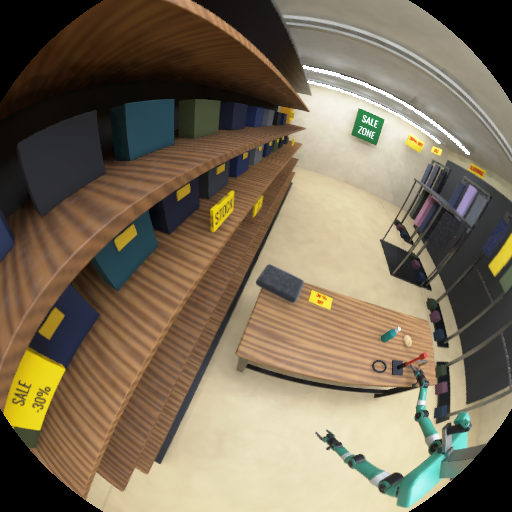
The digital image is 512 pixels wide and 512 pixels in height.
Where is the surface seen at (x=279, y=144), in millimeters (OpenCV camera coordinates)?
(442, -2097, 2912)

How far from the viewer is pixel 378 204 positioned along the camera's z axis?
532.2 cm

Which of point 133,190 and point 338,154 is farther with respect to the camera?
point 338,154

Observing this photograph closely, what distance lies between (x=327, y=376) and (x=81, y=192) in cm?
142.7

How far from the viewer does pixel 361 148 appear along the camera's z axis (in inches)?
197.32

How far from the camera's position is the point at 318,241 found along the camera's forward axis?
3149 mm

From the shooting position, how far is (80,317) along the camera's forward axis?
426mm

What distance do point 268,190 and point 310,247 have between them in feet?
3.953

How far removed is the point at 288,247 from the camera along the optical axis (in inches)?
114.82

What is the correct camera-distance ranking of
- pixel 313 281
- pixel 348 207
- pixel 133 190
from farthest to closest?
pixel 348 207
pixel 313 281
pixel 133 190

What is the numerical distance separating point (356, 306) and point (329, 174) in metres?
6.479

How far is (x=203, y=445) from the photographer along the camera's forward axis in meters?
0.921

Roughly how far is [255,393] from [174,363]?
995mm

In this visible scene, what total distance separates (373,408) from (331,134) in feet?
24.438

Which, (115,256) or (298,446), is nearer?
(115,256)

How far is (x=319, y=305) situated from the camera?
1.208m

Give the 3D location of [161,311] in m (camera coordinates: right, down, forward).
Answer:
(-0.375, 0.220, 0.622)

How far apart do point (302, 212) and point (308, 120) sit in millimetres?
4235

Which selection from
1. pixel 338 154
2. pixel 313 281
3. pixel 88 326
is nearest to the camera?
pixel 88 326

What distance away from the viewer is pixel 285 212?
3695mm

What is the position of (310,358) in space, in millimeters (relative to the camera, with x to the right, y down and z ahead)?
(332, 625, 938)

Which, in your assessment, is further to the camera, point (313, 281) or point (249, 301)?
point (313, 281)

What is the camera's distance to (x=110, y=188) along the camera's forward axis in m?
0.349
